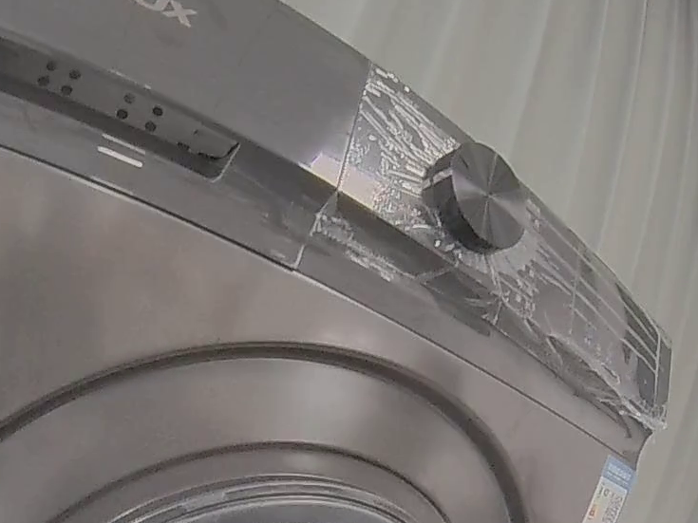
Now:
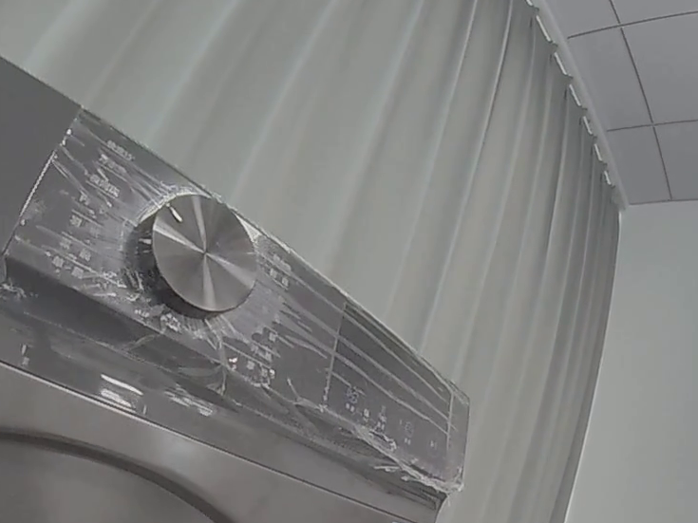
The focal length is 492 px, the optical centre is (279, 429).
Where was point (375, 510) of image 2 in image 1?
[597, 441]
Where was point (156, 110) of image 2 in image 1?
hidden
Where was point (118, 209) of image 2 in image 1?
[413, 153]
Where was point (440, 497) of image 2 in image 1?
[646, 434]
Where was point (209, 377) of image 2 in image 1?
[486, 307]
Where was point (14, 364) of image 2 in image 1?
[338, 289]
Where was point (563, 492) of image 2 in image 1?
out of view
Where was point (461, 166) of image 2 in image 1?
[616, 107]
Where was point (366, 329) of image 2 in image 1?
[595, 270]
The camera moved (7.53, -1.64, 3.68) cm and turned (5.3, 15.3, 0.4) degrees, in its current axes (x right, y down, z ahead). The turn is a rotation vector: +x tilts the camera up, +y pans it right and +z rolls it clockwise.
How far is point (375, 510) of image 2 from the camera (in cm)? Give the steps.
Same point in image 1: (597, 441)
Lens distortion: too large to triangulate
Depth ≈ 34.7 cm
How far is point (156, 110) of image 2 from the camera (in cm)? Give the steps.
Same point in image 1: hidden, so can't triangulate
Depth ≈ 70.3 cm
